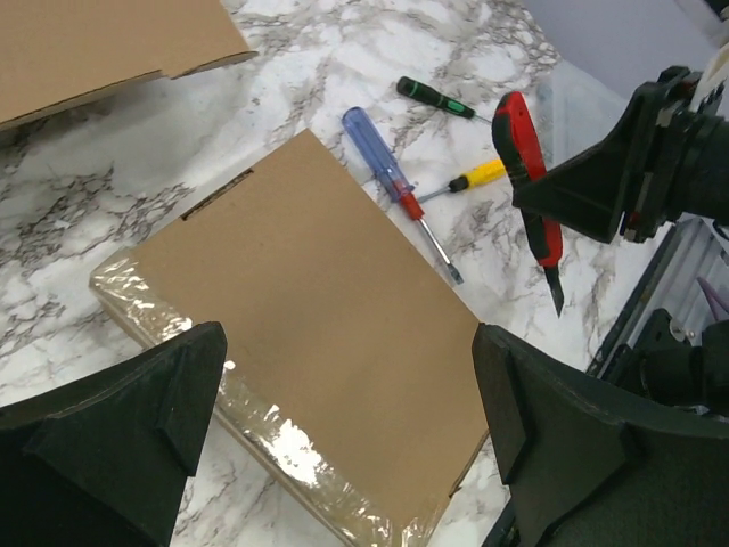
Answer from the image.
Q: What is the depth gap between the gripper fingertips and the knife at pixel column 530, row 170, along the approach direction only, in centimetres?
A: Ignoring sideways offset, the knife at pixel column 530, row 170 is ahead of the fingertips along the tool axis by 20.2 cm.
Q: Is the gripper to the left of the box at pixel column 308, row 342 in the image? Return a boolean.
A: false
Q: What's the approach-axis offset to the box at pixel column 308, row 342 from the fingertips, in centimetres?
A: Ignoring sideways offset, the box at pixel column 308, row 342 is ahead of the fingertips along the tool axis by 7.2 cm.
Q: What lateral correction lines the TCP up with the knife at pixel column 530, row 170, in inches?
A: The TCP must translate sideways to align with the knife at pixel column 530, row 170, by 5.2 in to the right.
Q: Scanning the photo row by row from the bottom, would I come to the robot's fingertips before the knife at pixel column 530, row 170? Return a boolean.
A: True.
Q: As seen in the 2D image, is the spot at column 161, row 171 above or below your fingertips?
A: The spot at column 161, row 171 appears above the fingertips in the 2D image.
